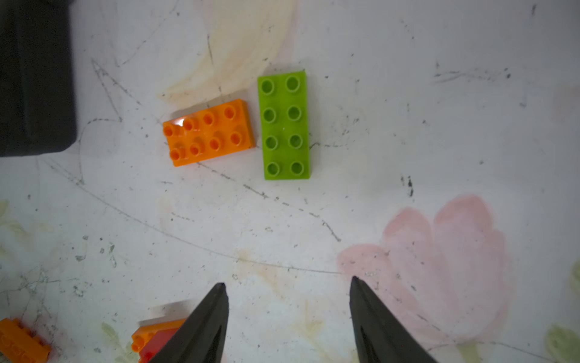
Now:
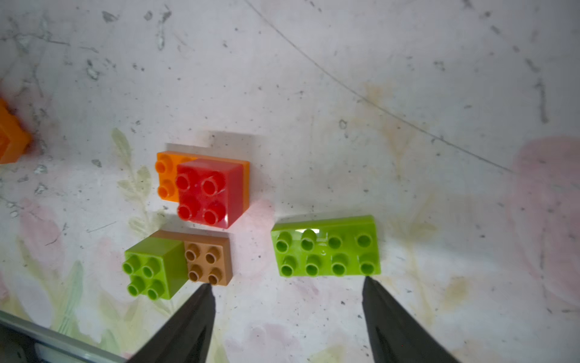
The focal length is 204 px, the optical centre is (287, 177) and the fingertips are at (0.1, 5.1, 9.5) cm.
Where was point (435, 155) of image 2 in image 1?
[294, 277]
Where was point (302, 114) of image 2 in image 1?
[210, 278]
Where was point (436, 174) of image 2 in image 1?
[302, 289]
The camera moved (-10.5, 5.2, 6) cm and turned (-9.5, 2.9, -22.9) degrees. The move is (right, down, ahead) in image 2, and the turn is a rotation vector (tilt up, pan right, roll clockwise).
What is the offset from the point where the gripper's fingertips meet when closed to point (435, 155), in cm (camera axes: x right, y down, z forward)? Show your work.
In image 1: (294, 277)
Lens distortion: small
Without the rotation = (294, 277) rotated by (9.5, -2.9, 22.9) degrees = (253, 232)
Parallax in x = 253 - 435 = -182 px
Pixels from centre = 253 - 287 = -34 px
Depth = (focal length · move right - pixels from centre · move ahead) / parallax = (204 · (-10.5) - (-34) · 6) / (-182) = (-2142 - (-204)) / (-182) = -1938 / (-182) = 10.6 cm
Right of the camera = (x - centre x) · depth / focal length = (435 - 287) · 10.6 / 204 = 7.7 cm
Down from the camera = (y - centre y) · depth / focal length = (155 - 177) · 10.6 / 204 = -1.1 cm
Offset = (right, down, depth) - fingertips = (7.7, -1.1, 10.6) - (0.1, 5.1, 9.5) = (7.6, -6.2, 1.1) cm
Between the fingers? no
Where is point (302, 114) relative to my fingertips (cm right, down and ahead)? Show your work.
In image 1: (210, 278)
Lens distortion: small
Without the rotation = (210, 278) rotated by (9.5, -2.9, 22.9) degrees = (176, 204)
Parallax in x = 176 - 302 = -126 px
Pixels from centre = 176 - 287 = -111 px
Depth = (focal length · move right - pixels from centre · move ahead) / parallax = (204 · (-10.5) - (-111) · 6) / (-126) = (-2142 - (-666)) / (-126) = -1476 / (-126) = 11.7 cm
Right of the camera ≈ 0.9 cm
Down from the camera ≈ -3.4 cm
Offset = (right, down, depth) - fingertips = (0.9, -3.4, 11.7) - (0.1, 5.1, 9.5) = (0.8, -8.5, 2.2) cm
Between the fingers? no
